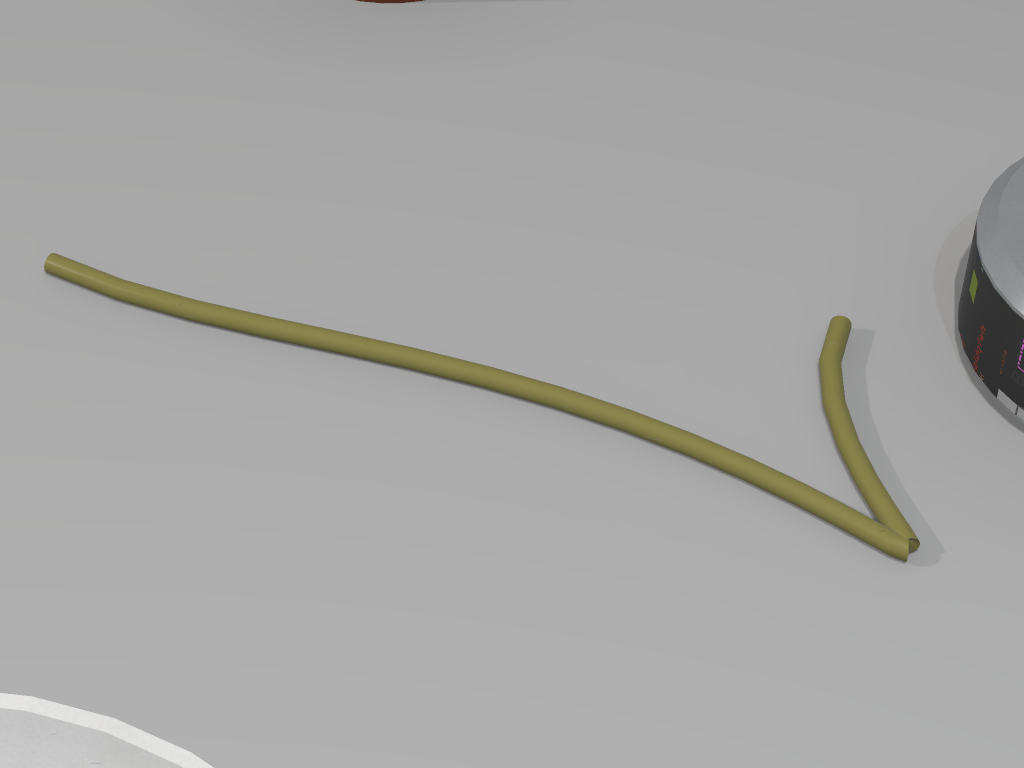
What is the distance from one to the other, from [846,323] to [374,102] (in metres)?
0.143

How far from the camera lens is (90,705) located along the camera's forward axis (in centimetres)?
42.3

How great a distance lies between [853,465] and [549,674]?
0.279ft

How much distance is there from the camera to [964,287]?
19.44 inches

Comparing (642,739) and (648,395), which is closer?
(642,739)

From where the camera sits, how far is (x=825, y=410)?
48.1 cm

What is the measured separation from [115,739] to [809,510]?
0.558ft

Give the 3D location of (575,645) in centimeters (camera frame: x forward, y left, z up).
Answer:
(43.5, -1.3, -5.2)

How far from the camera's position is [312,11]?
0.594 meters

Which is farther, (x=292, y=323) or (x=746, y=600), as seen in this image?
(x=292, y=323)

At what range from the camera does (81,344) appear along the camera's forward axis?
19.55 inches

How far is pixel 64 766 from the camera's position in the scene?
35.6cm

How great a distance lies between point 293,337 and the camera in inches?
19.46

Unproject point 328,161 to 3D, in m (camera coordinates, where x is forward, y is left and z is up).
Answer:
(0.546, 0.046, 0.056)

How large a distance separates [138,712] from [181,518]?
51 mm

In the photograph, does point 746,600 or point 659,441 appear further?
point 659,441

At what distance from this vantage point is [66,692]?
16.73 inches

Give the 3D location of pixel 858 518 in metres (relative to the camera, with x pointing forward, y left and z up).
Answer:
(0.454, -0.072, -0.028)

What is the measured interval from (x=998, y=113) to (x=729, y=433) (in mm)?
142

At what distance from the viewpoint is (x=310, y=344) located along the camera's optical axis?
1.621 feet

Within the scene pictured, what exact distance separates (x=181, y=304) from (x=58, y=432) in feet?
0.144
